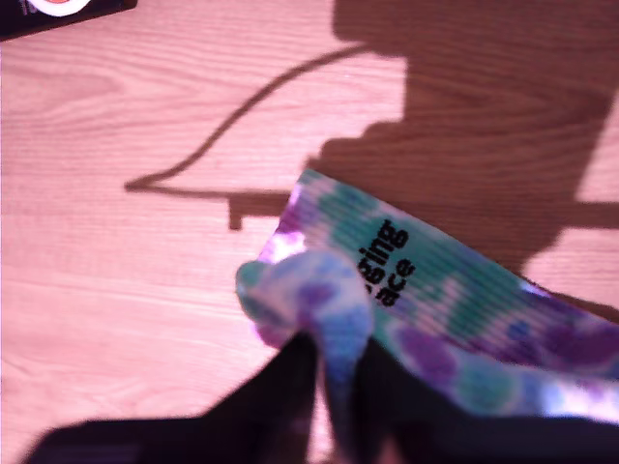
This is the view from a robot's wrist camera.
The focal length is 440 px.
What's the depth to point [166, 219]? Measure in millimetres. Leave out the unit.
234
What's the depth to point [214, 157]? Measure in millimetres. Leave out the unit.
224
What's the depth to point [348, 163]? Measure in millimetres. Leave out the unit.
210
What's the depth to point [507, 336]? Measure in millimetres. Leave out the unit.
199
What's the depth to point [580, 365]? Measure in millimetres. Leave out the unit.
191
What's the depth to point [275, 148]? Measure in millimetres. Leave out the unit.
217
